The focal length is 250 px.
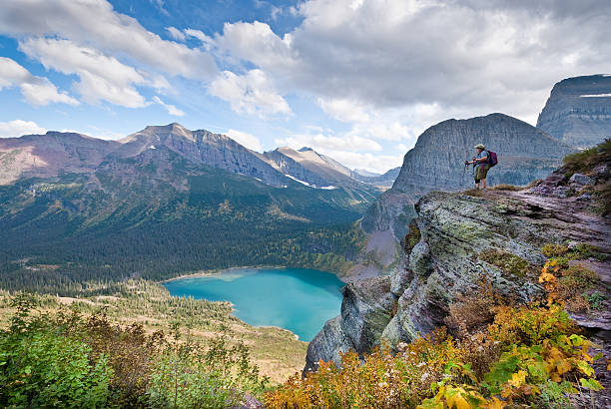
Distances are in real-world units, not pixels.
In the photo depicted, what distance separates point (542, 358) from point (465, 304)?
294 inches

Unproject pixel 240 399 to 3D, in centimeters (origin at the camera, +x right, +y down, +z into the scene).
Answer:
(-271, 808, 1027)

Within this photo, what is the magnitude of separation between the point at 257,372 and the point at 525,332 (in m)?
14.2

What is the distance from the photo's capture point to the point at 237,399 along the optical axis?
33.2 feet

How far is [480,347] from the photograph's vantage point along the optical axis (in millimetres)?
6289

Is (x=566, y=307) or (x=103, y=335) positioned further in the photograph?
(x=103, y=335)

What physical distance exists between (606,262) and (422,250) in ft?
37.0

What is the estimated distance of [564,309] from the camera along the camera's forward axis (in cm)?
703

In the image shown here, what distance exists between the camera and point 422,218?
19031 millimetres

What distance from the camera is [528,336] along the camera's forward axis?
6.52 metres

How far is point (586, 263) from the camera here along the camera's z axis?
8688 mm

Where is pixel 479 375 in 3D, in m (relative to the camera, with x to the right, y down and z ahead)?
(4.11, 4.04, 5.85)

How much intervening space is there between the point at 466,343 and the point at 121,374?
12577mm

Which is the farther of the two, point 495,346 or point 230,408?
point 230,408

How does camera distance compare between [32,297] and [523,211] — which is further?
[523,211]

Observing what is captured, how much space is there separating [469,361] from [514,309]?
3908 millimetres

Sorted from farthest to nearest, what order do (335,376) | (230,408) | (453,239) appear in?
(453,239)
(230,408)
(335,376)

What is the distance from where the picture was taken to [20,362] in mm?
6781

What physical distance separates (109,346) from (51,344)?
4367 millimetres

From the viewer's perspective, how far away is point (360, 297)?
26781 millimetres

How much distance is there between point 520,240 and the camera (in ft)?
39.5

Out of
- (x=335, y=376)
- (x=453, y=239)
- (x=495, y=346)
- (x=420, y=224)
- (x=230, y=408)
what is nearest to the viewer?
(x=495, y=346)

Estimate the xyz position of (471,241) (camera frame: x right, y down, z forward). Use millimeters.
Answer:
(9356, 2107, 13961)
